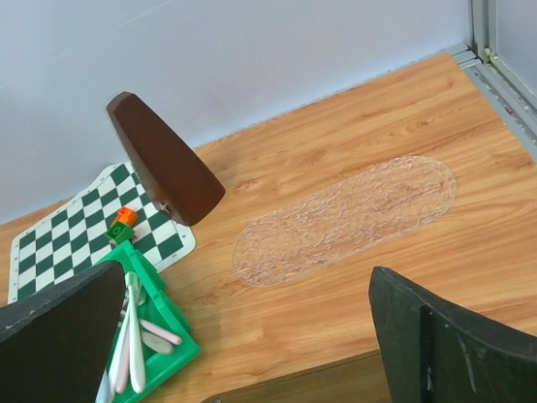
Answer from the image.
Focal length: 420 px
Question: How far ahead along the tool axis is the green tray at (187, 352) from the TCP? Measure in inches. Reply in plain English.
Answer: Looks like 3.8 in.

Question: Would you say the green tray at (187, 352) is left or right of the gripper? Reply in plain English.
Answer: Left, as far as I can tell.

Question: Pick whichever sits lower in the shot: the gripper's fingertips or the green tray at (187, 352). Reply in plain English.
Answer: In the shot, the green tray at (187, 352) appears lower than the gripper's fingertips.

